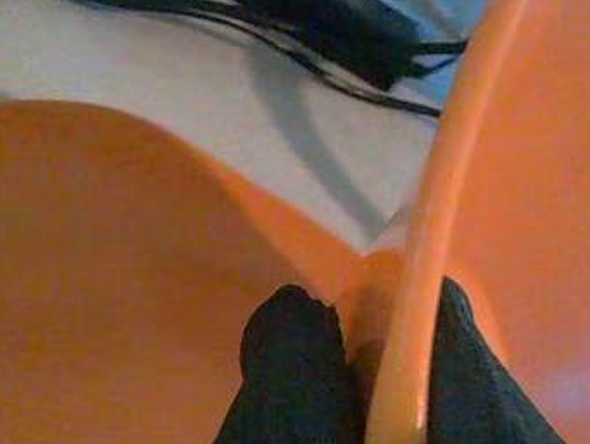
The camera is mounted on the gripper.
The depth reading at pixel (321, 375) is 6.9 centimetres.
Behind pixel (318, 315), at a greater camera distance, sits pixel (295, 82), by 30.0 centimetres.
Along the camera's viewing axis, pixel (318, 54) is 41.4 centimetres out.
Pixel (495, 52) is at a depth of 7.6 centimetres.
